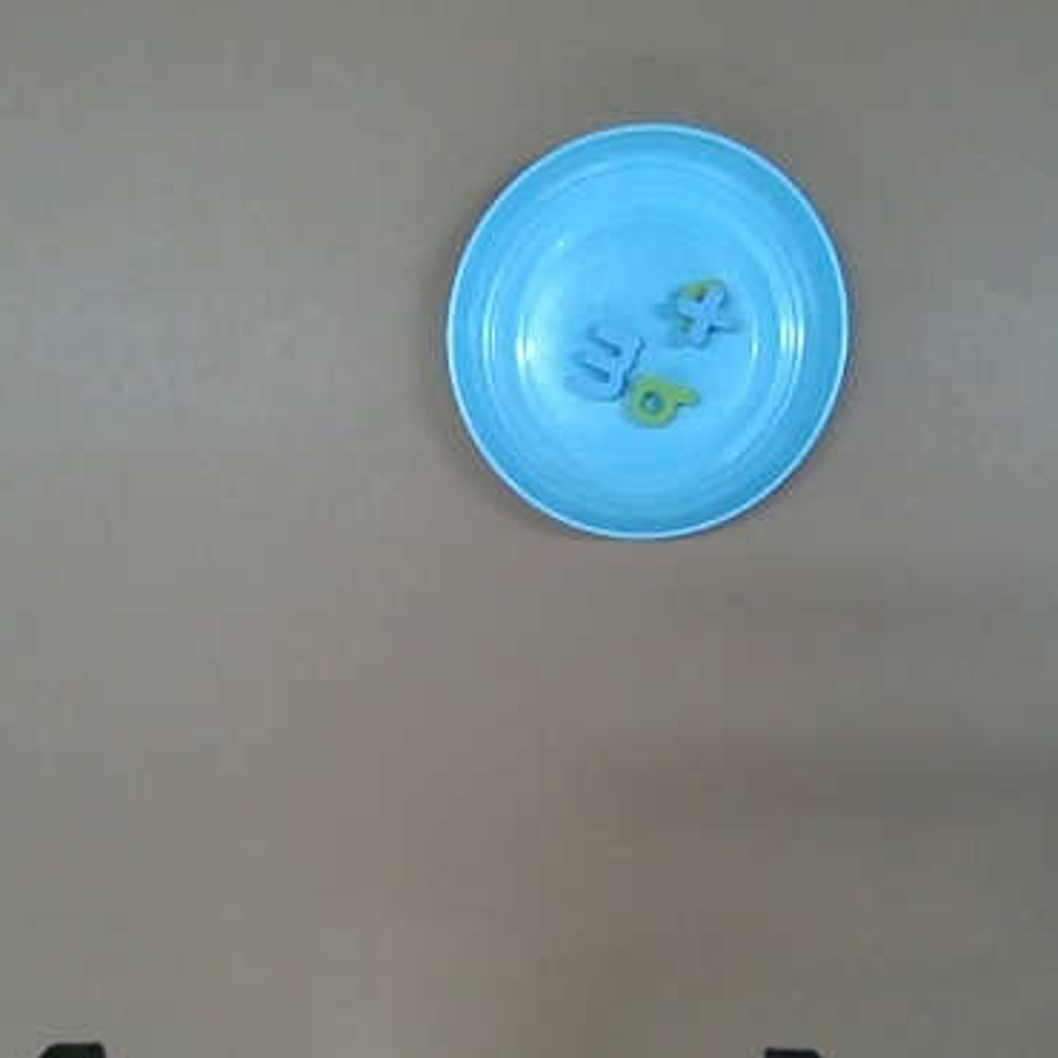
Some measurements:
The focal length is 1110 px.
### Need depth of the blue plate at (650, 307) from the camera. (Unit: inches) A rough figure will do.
22

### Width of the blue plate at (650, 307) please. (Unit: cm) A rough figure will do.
20

